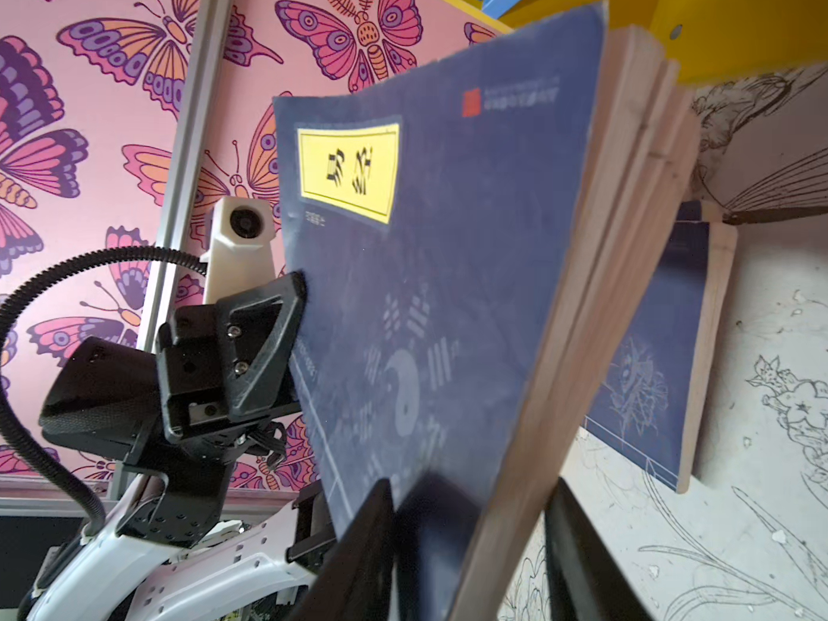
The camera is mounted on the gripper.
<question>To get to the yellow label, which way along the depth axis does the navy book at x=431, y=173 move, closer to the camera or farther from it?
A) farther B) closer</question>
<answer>A</answer>
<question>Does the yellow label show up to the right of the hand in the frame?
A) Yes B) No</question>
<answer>B</answer>
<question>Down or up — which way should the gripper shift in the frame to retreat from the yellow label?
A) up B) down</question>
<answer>B</answer>
